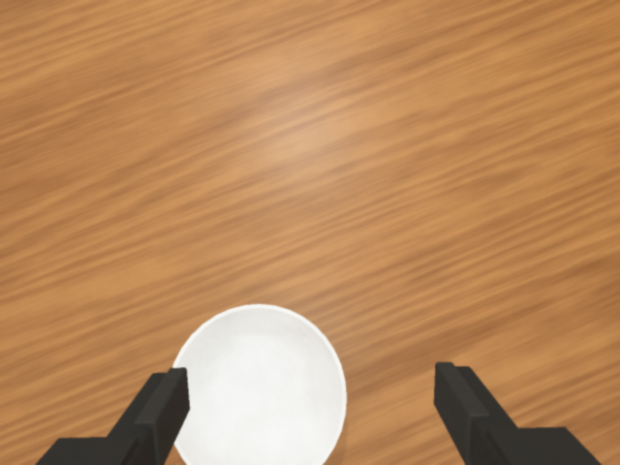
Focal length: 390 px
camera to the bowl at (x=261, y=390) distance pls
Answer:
370mm
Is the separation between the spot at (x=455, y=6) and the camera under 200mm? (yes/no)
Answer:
No
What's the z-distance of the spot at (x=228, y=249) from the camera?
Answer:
403mm
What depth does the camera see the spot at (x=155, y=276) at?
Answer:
398mm
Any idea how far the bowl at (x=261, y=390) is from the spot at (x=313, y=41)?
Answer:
385mm
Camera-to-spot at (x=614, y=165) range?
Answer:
417mm
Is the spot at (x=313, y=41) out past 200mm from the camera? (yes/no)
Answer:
Yes
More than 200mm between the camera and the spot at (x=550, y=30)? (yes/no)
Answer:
Yes
